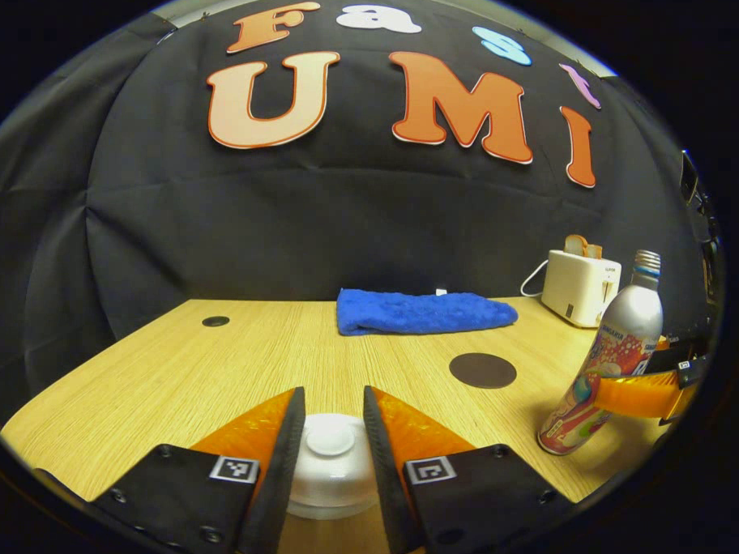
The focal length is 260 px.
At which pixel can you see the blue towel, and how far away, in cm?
[423, 312], 44.9 cm

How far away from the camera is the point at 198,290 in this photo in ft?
1.657

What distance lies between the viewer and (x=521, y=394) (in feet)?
0.758

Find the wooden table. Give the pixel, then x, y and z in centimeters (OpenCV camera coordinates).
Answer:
[192, 370], at (-22.4, 13.8, 25.7)

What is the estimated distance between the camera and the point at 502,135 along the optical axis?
45.2cm

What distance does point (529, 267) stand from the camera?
593 millimetres

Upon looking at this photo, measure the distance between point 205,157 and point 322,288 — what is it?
43.1 cm

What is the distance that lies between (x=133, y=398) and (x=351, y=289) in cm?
46.7

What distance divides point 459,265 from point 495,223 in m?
0.144

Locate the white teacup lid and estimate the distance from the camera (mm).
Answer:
[330,452], 100 mm

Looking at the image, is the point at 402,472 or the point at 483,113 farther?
the point at 483,113

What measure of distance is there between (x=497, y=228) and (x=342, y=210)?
0.361 m

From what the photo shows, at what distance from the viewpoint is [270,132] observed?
1.431 feet

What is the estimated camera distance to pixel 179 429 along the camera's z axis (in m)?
0.152

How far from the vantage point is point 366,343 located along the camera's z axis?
38.2cm

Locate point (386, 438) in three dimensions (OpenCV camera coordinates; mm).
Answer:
(10, 75, 88)

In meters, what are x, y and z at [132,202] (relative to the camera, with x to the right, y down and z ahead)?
(-0.527, -0.209, 0.382)

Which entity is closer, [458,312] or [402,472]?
[402,472]

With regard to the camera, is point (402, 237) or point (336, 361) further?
point (402, 237)

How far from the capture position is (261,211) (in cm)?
48.7

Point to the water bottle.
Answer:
[608,361]
